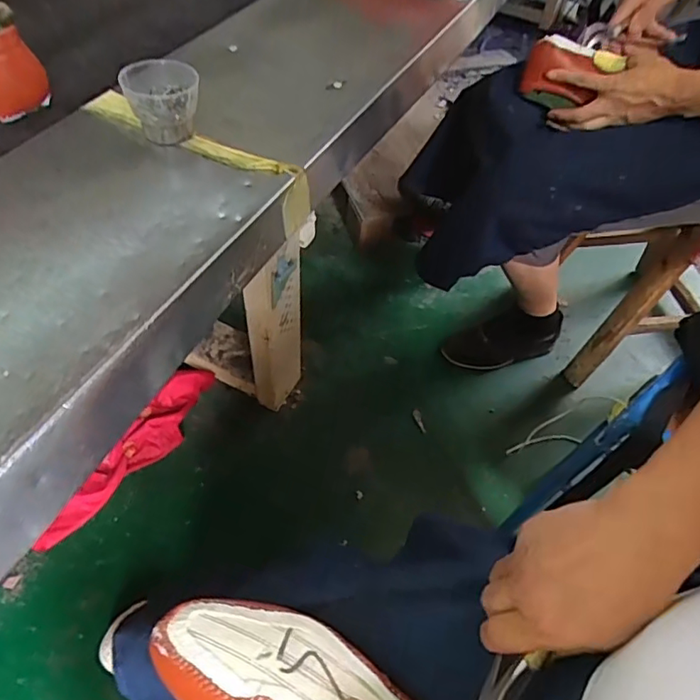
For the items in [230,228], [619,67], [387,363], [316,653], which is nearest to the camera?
[316,653]

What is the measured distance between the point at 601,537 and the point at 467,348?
904 millimetres

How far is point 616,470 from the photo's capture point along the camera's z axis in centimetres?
64.8

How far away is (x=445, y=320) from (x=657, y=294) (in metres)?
0.45

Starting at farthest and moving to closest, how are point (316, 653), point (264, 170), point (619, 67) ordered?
point (619, 67), point (264, 170), point (316, 653)

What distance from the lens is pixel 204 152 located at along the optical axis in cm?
48.8

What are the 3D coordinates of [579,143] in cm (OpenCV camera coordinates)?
(35.8, -32.3, 85.6)

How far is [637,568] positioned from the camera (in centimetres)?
31.6

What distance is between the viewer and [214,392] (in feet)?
3.63

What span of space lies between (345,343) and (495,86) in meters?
0.59

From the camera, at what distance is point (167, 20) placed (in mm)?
724

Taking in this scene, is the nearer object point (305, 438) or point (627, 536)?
point (627, 536)

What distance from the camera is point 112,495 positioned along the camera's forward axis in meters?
1.01

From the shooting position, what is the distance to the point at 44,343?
0.36 metres

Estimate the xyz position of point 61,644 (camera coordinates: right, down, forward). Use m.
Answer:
(-0.451, 0.460, 0.857)

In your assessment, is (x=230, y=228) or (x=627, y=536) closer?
(x=627, y=536)

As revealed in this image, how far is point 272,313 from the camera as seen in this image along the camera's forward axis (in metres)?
0.86

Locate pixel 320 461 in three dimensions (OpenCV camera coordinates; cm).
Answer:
(-5.7, 21.8, 107.0)

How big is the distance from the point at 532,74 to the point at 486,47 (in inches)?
47.82

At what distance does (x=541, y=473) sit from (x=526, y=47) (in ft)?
6.07

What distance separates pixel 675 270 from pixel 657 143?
0.936 ft

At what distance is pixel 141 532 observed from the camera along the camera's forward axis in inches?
38.40
